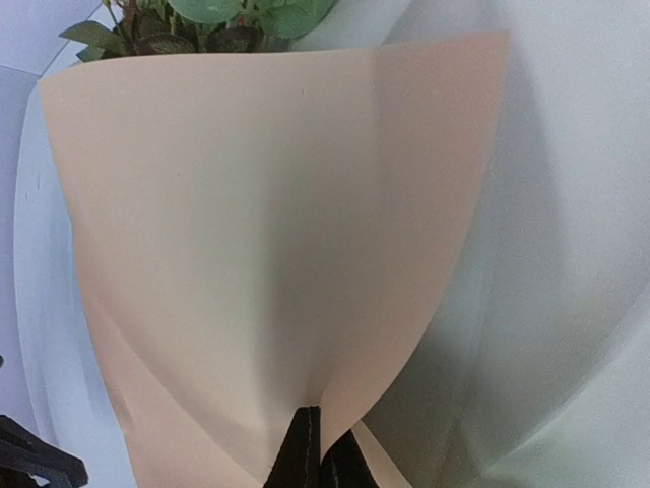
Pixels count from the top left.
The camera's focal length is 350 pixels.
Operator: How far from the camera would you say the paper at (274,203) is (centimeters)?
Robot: about 14.5 cm
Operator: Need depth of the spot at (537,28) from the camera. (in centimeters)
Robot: about 9.7 cm
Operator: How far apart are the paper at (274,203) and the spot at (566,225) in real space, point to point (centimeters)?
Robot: about 11.2 cm
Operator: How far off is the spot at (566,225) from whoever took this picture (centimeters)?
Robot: about 9.6 cm
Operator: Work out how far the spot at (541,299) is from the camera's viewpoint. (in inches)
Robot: about 3.9 in
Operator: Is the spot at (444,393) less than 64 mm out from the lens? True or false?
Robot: false
